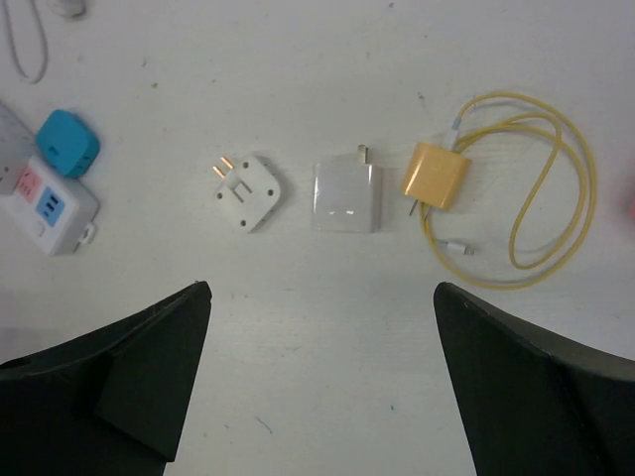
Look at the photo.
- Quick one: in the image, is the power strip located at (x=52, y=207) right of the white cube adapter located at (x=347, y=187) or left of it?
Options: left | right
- left
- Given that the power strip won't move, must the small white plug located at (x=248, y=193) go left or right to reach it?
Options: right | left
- left
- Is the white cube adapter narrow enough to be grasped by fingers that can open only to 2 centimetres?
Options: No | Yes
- No
